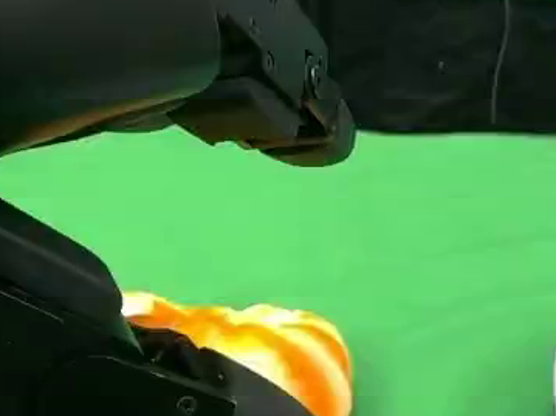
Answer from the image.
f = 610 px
(1) What is the distance between the camera and the point at column 72, row 220?
A: 6 centimetres
B: 11 centimetres
C: 20 centimetres
D: 37 centimetres
Solution: D
(2) Please report the distance between the lens and the point at column 188, row 225.
A: 37 centimetres
B: 72 centimetres
Solution: A
(3) How far does the point at column 171, row 251 lie from the point of view of this shot?
A: 16 centimetres
B: 3 centimetres
C: 7 centimetres
D: 34 centimetres
Solution: D
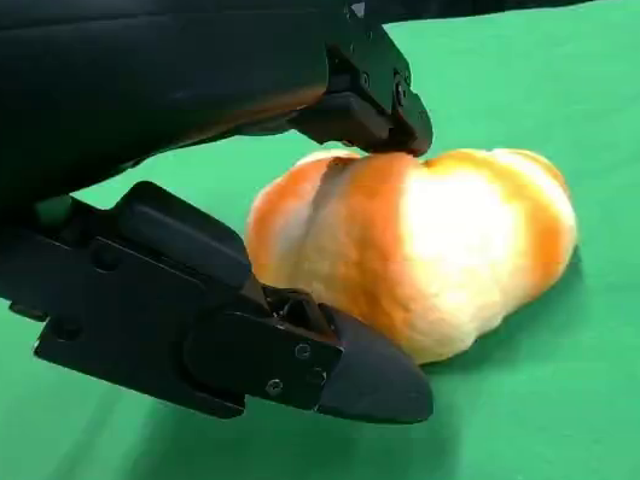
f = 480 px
(4) What is the distance between the camera and the point at column 554, row 88?
A: 27 centimetres
B: 18 centimetres
Solution: A
(5) Please report the distance between the lens and the point at column 612, row 104.
A: 24 centimetres
B: 12 centimetres
Solution: A
(6) How far does the point at column 541, row 305 lie from the point of view of this shot?
A: 24 centimetres
B: 15 centimetres
Solution: B
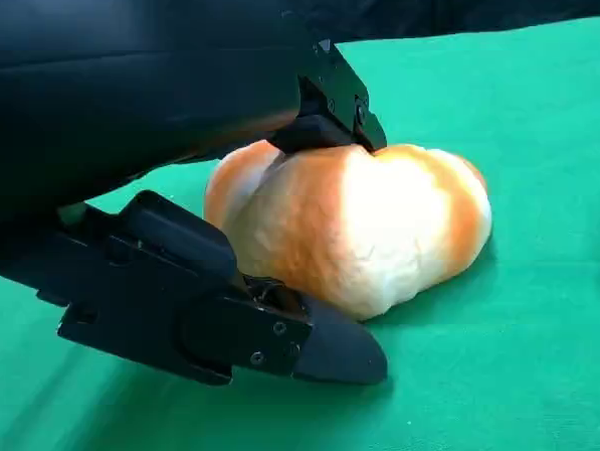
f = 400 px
(7) What is the distance between the camera and the point at column 515, row 334?
A: 24 centimetres
B: 103 centimetres
C: 12 centimetres
D: 50 centimetres
Solution: C
(8) Please report the distance between the lens and the point at column 230, row 8.
A: 7 centimetres
B: 4 centimetres
Solution: A
(9) How far does the point at column 204, row 143 lie from the point of view of this shot?
A: 7 centimetres
B: 13 centimetres
C: 4 centimetres
D: 2 centimetres
Solution: A
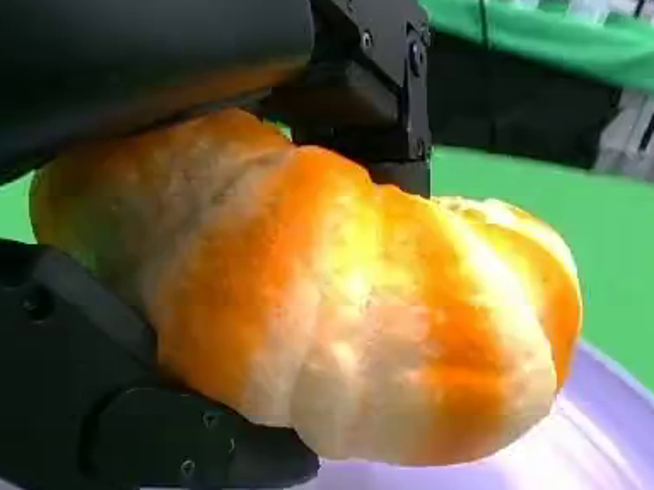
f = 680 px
(10) What is the distance between the camera and the point at column 455, row 367?
A: 21 centimetres
B: 14 centimetres
C: 10 centimetres
Solution: C
(11) Please report the distance between the lens and the point at column 543, row 122.
A: 40 centimetres
B: 84 centimetres
C: 178 centimetres
D: 19 centimetres
Solution: B
(12) How far does the point at column 156, row 393 lie from the point of view of this shot?
A: 15 centimetres
B: 9 centimetres
Solution: B
